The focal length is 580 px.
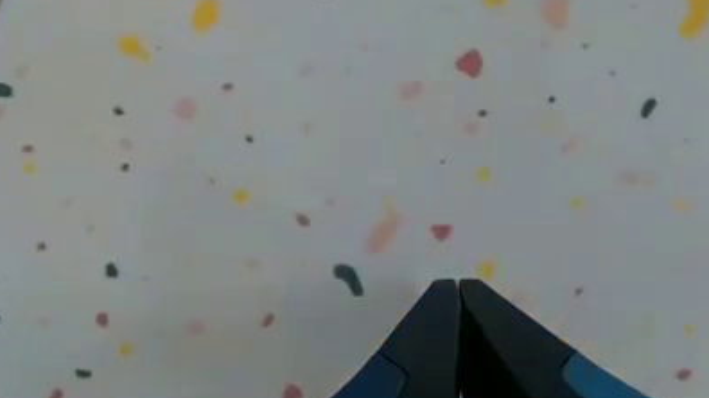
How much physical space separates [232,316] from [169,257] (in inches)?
0.80

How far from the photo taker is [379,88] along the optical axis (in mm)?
128

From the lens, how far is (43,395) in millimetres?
137

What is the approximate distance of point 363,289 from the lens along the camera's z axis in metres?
0.13

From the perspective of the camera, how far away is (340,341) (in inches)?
5.13

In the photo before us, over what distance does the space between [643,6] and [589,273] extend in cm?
5.9

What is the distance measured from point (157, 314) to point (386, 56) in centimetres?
8.0

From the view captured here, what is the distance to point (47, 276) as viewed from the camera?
0.460ft

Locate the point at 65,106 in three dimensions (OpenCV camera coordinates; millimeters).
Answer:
(-66, -21, 140)

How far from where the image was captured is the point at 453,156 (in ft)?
0.41

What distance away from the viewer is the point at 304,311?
13.4 cm

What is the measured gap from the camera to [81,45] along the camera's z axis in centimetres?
13.9

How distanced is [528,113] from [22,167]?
115 millimetres

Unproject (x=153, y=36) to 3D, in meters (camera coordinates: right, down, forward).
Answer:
(-0.046, -0.037, 0.138)

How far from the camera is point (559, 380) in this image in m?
0.07

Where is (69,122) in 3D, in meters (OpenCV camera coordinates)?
(-0.065, -0.018, 0.140)

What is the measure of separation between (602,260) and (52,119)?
0.13 metres

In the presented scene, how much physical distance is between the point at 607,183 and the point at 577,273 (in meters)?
0.02
